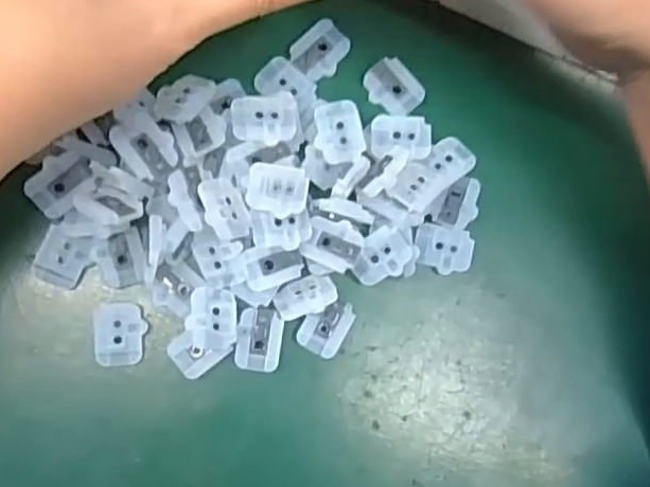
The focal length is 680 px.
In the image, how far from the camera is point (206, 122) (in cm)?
23.6

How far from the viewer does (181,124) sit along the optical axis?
0.23 meters

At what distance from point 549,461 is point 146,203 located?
17.4 centimetres

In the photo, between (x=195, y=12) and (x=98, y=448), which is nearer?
(x=195, y=12)

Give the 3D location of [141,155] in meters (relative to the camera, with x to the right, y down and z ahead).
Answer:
(-0.061, -0.029, 0.226)

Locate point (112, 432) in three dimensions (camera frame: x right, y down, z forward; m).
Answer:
(-0.073, 0.065, 0.236)

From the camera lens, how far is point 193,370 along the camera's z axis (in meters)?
0.23

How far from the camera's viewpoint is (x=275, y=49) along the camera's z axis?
252mm

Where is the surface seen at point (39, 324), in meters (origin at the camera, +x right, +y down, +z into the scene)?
(-0.097, 0.028, 0.233)

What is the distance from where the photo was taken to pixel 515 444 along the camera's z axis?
0.25 metres

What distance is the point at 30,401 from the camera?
0.23m

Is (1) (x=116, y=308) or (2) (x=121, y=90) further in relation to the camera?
(1) (x=116, y=308)

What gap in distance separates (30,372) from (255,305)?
7.9 centimetres

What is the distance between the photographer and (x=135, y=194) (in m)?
0.23

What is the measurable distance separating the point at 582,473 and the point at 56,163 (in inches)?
8.65

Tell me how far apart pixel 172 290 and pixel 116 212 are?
0.112 ft

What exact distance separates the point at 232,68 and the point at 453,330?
12.6 centimetres

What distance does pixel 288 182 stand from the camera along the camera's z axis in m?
0.23

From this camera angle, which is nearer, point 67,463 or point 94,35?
point 94,35

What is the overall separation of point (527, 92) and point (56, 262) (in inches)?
7.50

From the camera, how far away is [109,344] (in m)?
0.23
